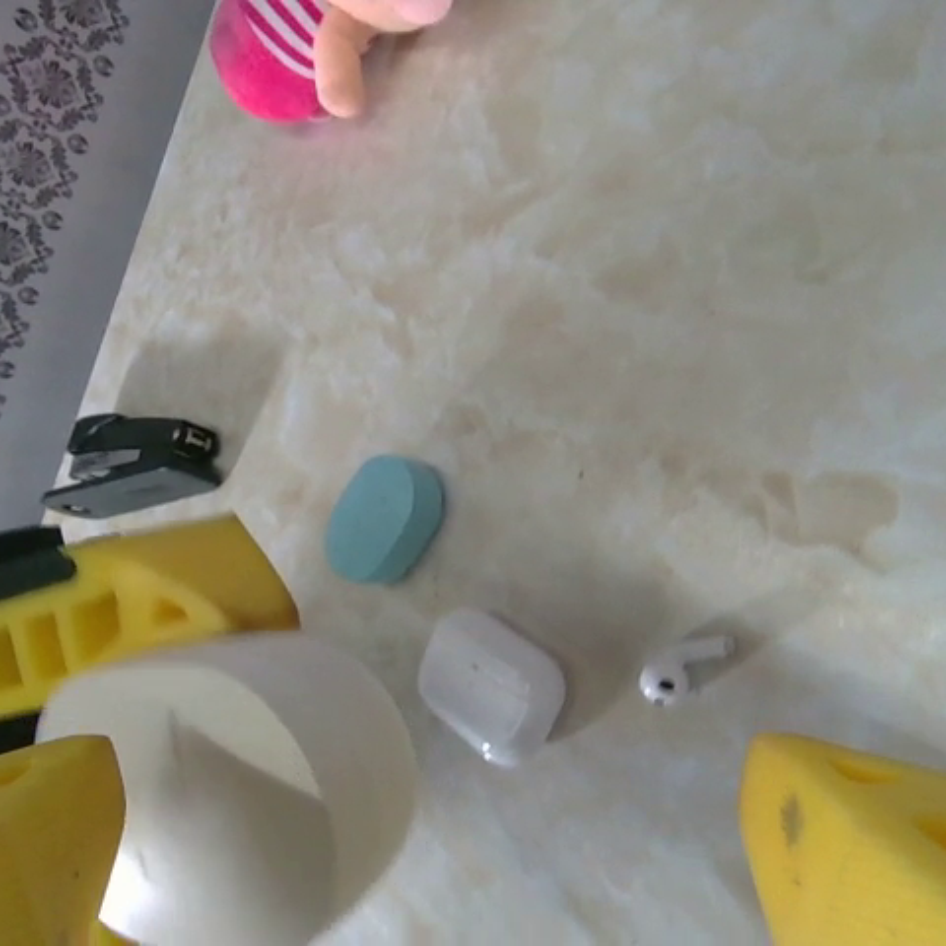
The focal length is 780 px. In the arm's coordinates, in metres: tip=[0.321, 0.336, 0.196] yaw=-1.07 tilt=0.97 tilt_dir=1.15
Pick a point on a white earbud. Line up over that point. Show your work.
White earbud: at (665, 678)
Where the gripper would land: (839, 723)
Gap right in the picture ≈ -0.045 m
Gap up in the picture ≈ 0.014 m
Picture right, in the arm's axes = (cos(yaw), sin(yaw)) = (cos(-1.07), sin(-1.07)) = (0.480, -0.877)
Picture up, in the arm's axes = (-sin(yaw), cos(yaw)) = (0.877, 0.480)
Move = gap right × picture right + gap up × picture up = -0.045 × (0.480, -0.877) + 0.014 × (0.877, 0.480) = (-0.009, 0.046) m
Target = tip + move = (0.321, 0.336) + (-0.009, 0.046) = (0.312, 0.382) m
Length of the move = √((-0.009)² + 0.046²) = 0.047 m
Lined up already (within 0.02 m)? 0.047 ≥ 0.02, so no
